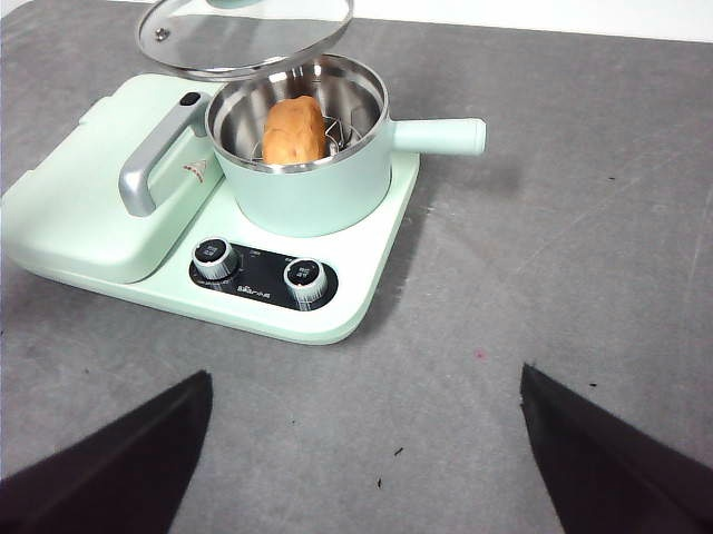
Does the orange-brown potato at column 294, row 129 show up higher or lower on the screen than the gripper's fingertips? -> higher
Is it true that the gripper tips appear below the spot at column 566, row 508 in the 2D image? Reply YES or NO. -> NO
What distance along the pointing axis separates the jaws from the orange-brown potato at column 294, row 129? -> approx. 31.9 centimetres
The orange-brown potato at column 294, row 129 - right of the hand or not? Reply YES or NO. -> NO
